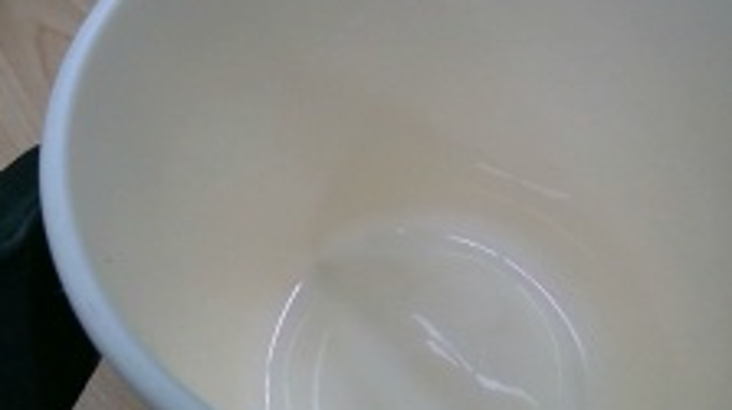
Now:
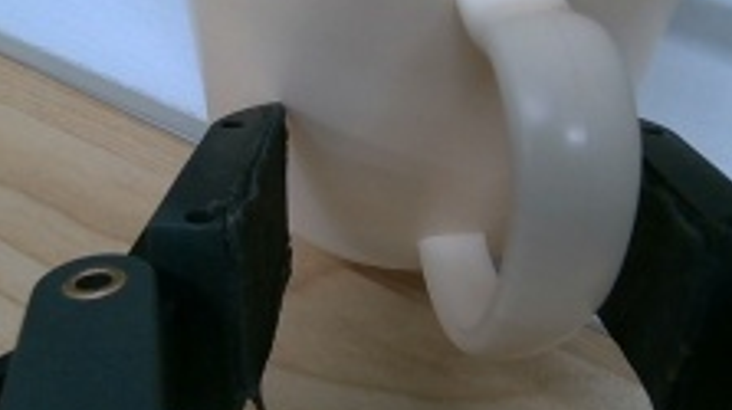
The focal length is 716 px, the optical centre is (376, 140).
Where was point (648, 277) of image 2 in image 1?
on the gripper
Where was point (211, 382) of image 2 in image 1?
on the gripper
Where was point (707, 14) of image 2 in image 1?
out of view
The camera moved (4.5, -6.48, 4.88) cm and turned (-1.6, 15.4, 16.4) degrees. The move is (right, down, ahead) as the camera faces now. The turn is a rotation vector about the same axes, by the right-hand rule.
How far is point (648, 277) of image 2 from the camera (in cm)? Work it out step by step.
In image 1: it moves with the camera, so can't triangulate
Depth by eye ≈ 8.2 cm
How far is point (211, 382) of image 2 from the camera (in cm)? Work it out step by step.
In image 1: it moves with the camera, so can't triangulate
Depth by eye ≈ 7.7 cm
